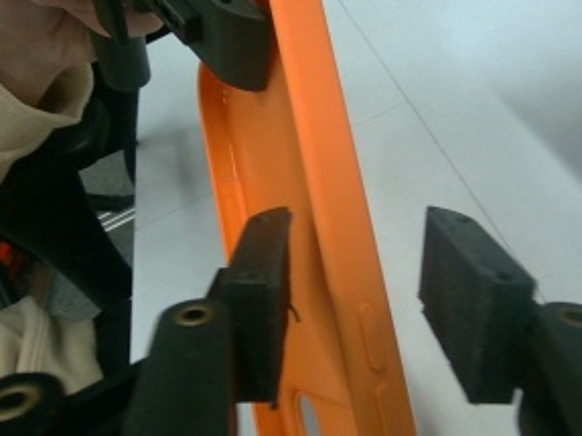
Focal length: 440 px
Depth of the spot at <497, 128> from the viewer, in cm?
23.2 centimeters from the camera.

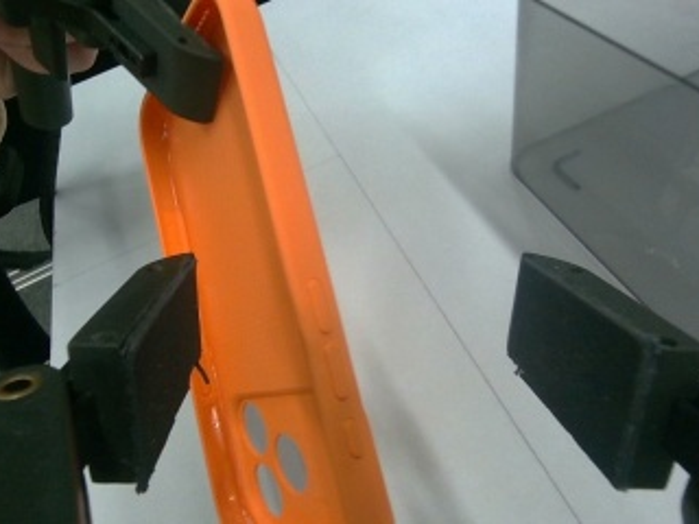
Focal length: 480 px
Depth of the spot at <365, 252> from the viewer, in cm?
25.1 centimeters from the camera.

